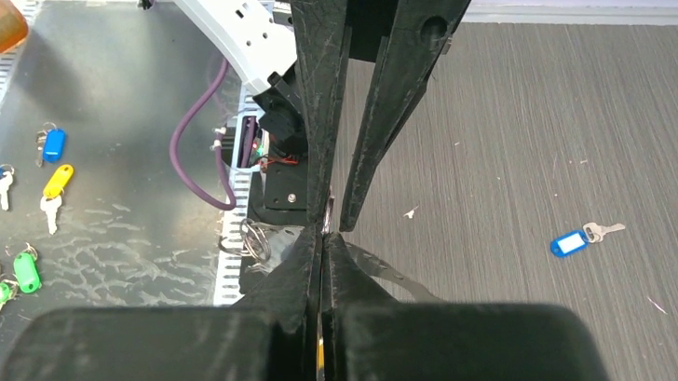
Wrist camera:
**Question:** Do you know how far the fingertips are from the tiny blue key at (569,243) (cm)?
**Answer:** 43.9

